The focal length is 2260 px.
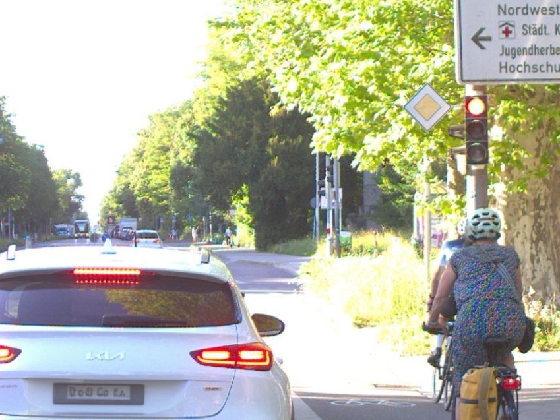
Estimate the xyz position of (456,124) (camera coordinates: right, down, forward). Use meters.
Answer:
(2.06, -1.00, 26.69)

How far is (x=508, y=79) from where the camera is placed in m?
26.5

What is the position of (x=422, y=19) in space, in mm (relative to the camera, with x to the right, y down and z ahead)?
(1979, -2634, 31656)

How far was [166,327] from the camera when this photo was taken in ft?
33.9

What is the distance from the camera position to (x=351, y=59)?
95.1 feet

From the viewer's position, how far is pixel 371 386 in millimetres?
23888

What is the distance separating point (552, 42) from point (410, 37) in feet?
8.98

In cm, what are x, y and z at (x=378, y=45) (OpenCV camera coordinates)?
(124, -208, 2896)

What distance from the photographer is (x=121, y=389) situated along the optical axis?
10.2 metres

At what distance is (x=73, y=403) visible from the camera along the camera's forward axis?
1019cm

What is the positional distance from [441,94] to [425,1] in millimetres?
1720

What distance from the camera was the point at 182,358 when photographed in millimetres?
10319

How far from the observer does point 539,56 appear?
26.6 metres

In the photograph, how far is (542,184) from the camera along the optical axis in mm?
28745

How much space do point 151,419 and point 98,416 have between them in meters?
0.25

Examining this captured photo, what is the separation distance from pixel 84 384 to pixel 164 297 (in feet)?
2.29

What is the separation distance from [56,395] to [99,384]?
0.22 metres
